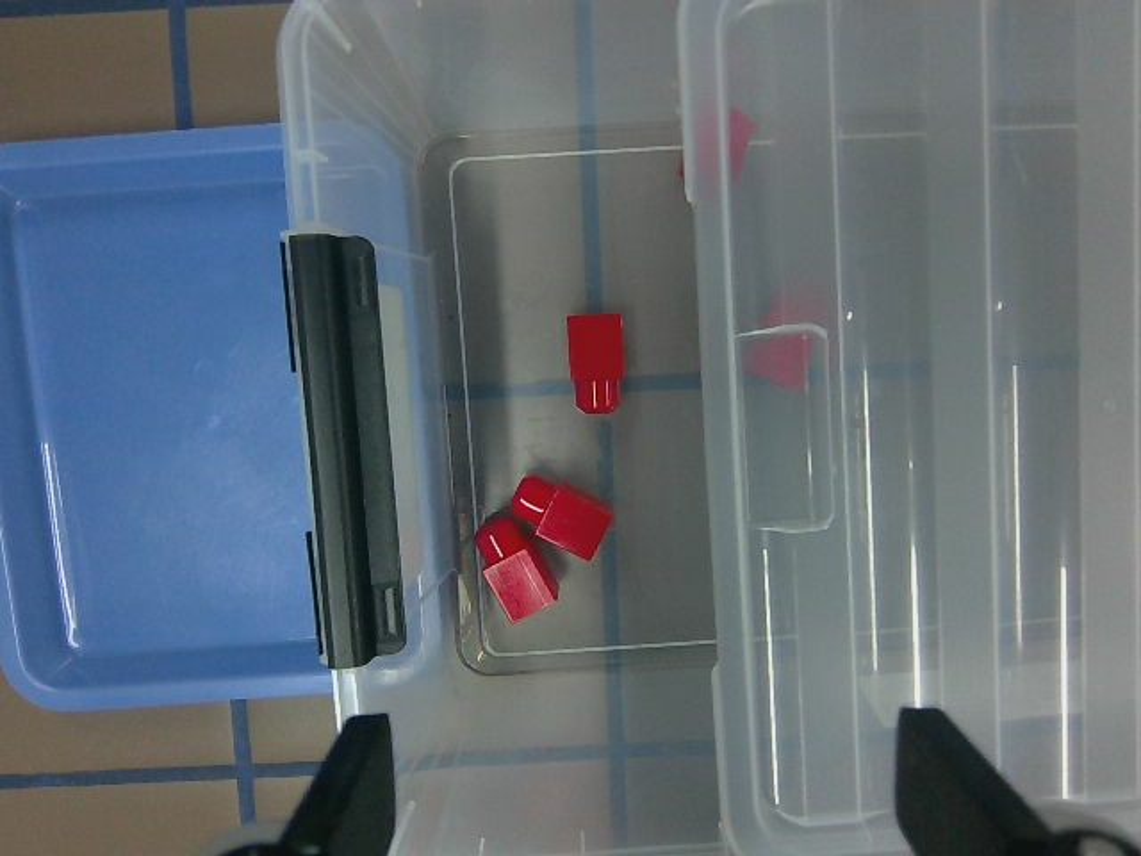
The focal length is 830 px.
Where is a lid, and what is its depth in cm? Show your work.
Pixel: (155, 500)
Edges: (124, 136), (167, 701)
Apparent span = √((167 - 124)² + (701 - 136)²) = 567 px
Actual span ≈ 33.0 cm
Distance from the camera = focal length × actual span / apparent span = 830 × 33.0 / 567 = 48.3 cm
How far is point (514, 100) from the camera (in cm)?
45.3
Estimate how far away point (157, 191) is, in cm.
48.6
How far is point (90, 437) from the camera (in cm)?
50.1
